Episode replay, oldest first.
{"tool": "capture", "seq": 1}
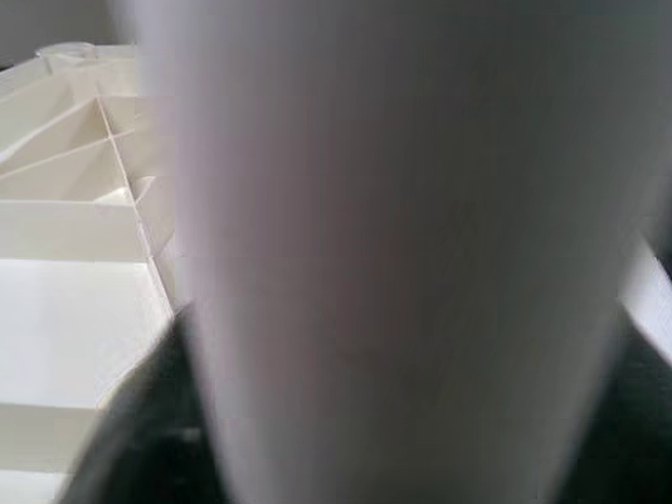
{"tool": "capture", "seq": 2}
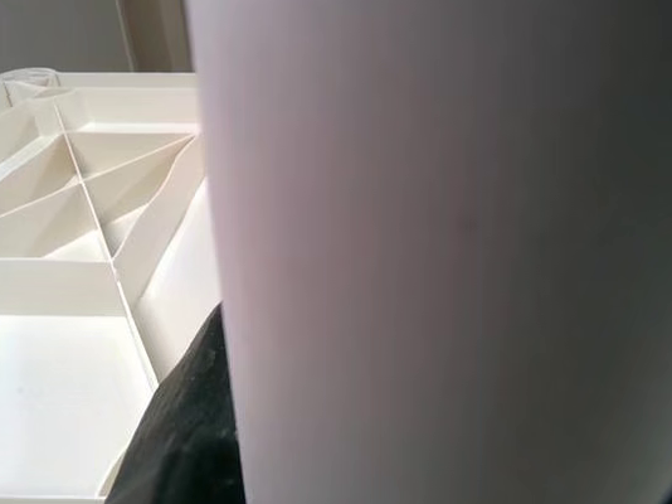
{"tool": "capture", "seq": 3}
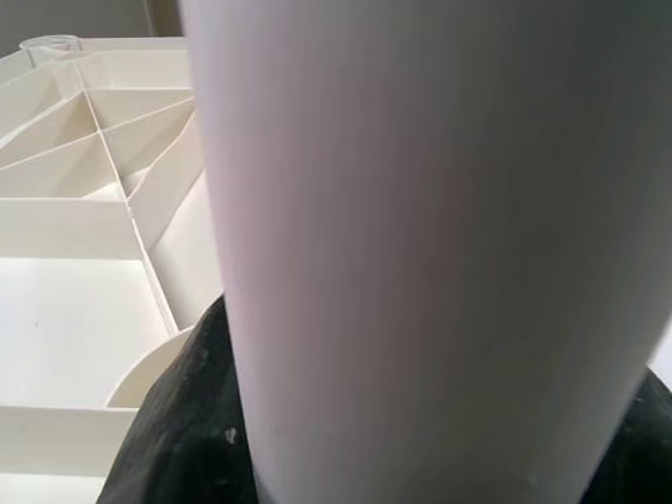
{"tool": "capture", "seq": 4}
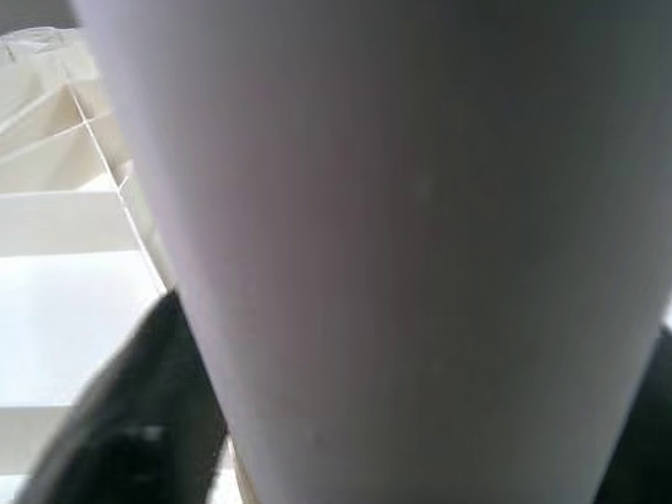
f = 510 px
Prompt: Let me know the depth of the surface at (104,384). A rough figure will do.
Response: 63 mm

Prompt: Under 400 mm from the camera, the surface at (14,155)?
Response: Yep

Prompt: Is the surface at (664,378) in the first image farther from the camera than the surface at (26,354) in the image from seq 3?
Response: Nope

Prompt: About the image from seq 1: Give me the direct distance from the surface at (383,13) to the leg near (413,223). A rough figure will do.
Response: 19 mm

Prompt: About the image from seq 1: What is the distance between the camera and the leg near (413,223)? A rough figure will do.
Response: 50 mm

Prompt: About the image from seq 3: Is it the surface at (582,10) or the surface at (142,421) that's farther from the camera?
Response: The surface at (142,421)

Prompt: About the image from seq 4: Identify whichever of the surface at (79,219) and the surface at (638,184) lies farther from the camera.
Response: The surface at (79,219)

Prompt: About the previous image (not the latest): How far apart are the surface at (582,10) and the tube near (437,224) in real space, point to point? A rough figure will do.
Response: 20 mm

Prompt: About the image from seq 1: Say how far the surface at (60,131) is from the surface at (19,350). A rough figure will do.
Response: 199 mm

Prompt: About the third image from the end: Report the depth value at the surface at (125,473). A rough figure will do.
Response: 64 mm

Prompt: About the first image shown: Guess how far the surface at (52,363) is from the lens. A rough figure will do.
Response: 176 mm

